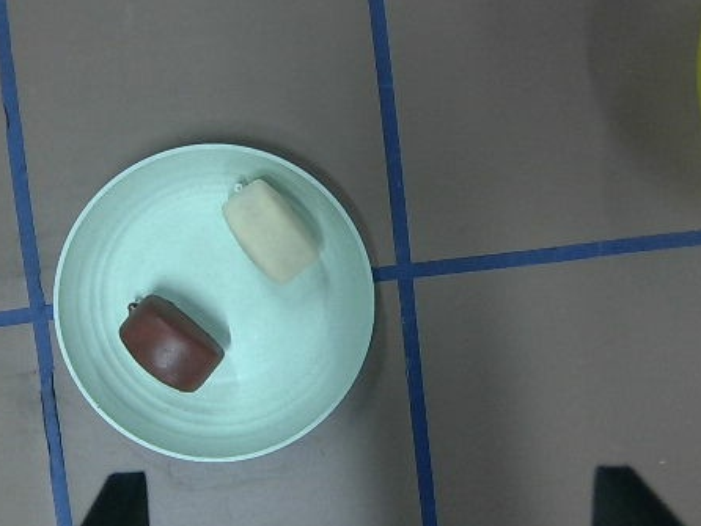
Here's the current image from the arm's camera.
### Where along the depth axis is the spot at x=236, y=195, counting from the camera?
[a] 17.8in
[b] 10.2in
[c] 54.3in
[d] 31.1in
a

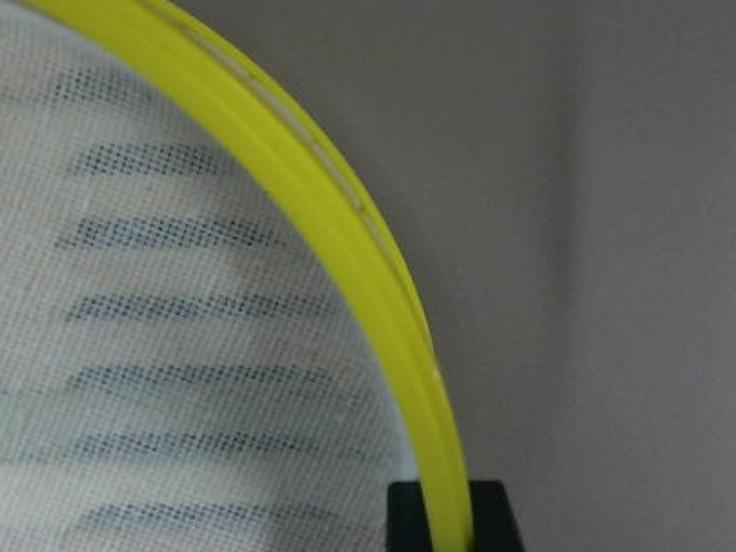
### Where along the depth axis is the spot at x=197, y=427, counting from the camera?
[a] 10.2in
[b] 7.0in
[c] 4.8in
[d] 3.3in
b

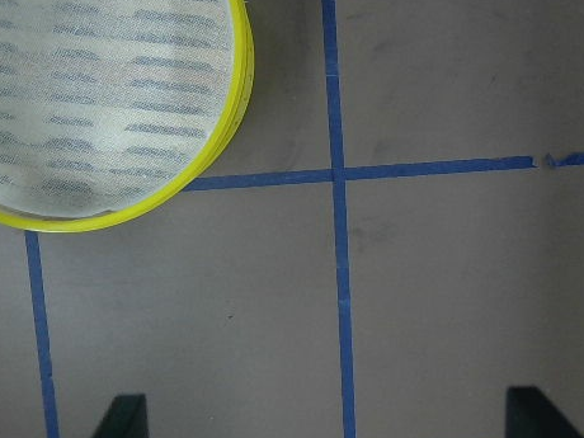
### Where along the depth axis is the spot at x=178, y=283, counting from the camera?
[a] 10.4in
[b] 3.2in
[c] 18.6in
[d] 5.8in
c

